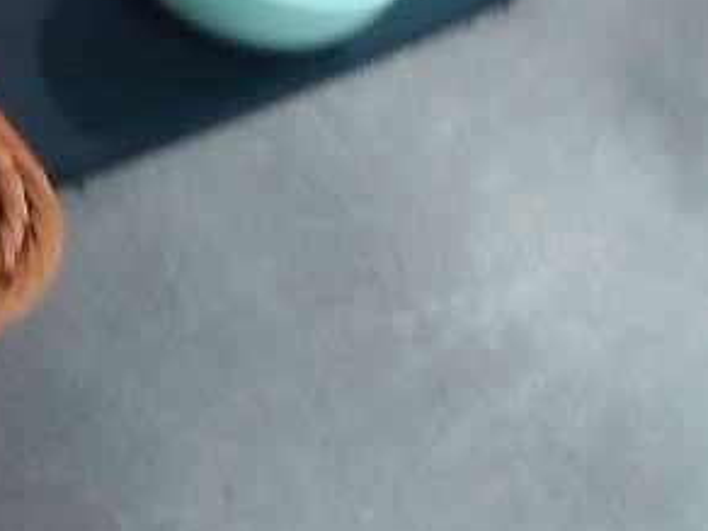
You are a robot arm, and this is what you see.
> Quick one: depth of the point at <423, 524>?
35.4 centimeters
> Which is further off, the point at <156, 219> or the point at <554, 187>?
The point at <554, 187>
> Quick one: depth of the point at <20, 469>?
32.1 centimeters
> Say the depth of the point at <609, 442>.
39.6 centimeters
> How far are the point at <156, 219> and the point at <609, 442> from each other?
17.9 centimeters
